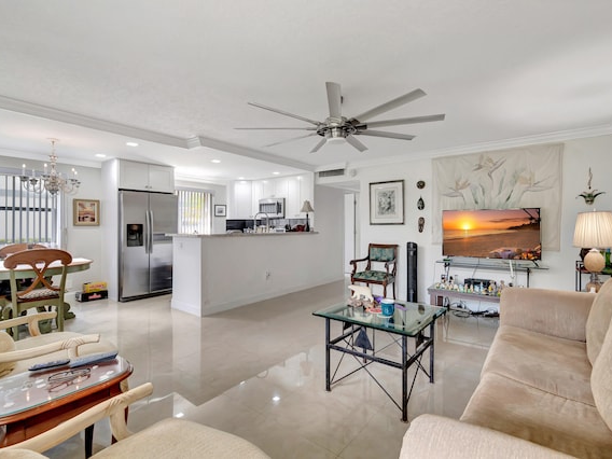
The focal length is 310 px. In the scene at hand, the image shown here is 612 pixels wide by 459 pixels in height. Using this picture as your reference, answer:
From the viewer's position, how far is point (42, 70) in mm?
2493

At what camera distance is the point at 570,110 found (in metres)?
3.05

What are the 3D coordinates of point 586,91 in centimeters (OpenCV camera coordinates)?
(250, -123, 263)

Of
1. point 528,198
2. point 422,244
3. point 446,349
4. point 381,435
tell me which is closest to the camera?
point 381,435

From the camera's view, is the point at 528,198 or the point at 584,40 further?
the point at 528,198

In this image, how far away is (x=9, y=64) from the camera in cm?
240

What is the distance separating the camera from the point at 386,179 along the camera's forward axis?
5241mm

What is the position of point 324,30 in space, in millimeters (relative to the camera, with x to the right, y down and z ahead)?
(121, -1242, 1911)

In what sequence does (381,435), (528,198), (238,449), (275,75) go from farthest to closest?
(528,198) > (275,75) > (381,435) > (238,449)

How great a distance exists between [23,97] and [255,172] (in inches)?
148

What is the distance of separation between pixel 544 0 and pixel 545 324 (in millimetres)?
2008

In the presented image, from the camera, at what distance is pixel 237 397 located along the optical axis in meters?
2.20

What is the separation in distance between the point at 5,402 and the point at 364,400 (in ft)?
6.19

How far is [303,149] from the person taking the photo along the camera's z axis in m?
4.82

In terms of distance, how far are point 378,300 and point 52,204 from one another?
5520mm

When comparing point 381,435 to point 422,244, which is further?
point 422,244

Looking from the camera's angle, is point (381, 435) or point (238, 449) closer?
point (238, 449)

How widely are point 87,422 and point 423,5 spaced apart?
2.43m

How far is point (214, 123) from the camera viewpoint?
367 centimetres

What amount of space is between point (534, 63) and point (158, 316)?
4.84 meters

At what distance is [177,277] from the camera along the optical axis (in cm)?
457

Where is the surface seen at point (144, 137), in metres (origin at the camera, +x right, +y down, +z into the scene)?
(-2.04, -1.17, 3.97)

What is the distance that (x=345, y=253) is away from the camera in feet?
25.7
